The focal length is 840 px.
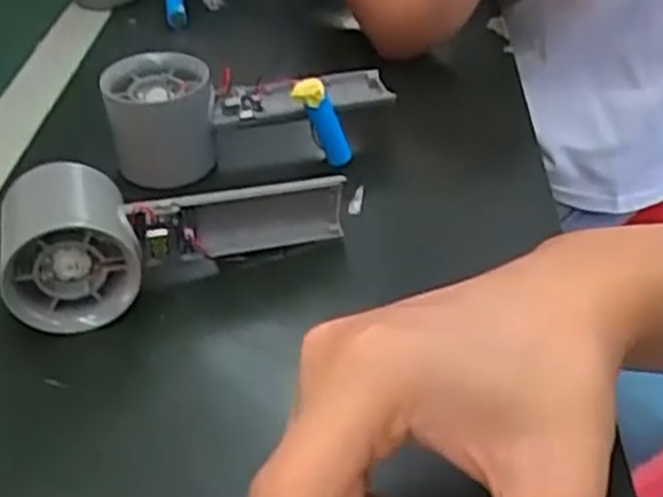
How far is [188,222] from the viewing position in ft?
1.26

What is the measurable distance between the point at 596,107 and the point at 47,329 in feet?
1.56

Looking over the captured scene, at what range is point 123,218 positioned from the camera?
36.9cm

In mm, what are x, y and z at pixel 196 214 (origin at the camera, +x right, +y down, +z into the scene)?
(-62, -16, 383)

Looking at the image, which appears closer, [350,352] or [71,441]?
[350,352]

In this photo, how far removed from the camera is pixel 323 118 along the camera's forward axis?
1.472 ft

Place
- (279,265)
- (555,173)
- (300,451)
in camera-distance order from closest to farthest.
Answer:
1. (300,451)
2. (279,265)
3. (555,173)

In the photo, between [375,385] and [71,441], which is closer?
[375,385]

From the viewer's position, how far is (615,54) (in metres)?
0.64

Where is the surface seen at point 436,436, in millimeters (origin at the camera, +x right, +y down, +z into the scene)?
(28, 49, 220)

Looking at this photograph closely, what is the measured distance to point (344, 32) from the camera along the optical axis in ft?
1.98

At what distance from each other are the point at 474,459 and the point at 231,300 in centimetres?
20.0

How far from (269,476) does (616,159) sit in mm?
568

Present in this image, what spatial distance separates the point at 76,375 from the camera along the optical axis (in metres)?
0.36

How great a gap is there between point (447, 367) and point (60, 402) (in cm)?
20.6

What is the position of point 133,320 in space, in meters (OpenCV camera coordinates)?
(-0.090, 0.032, 0.378)

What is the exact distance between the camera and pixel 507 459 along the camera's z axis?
0.22 m

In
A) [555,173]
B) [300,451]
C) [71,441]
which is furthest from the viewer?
[555,173]

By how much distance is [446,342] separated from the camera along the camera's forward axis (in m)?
0.23

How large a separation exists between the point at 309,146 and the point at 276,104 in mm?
30

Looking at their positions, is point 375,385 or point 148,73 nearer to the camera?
point 375,385

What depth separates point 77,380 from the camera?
0.36 meters

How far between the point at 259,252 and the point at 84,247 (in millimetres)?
86
